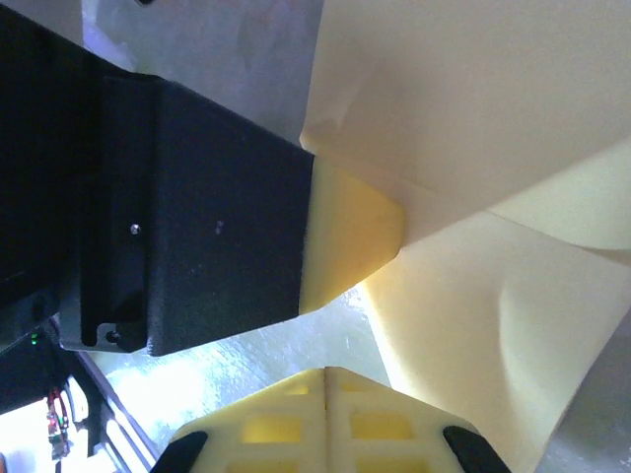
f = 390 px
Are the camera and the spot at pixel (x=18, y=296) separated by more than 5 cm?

Yep

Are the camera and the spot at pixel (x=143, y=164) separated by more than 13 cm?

Nope

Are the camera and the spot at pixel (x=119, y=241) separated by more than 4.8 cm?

Yep

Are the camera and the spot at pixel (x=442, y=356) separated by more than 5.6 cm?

Yep

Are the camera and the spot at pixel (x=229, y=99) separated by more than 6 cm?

Yep

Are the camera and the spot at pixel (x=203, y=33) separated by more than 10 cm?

Yep

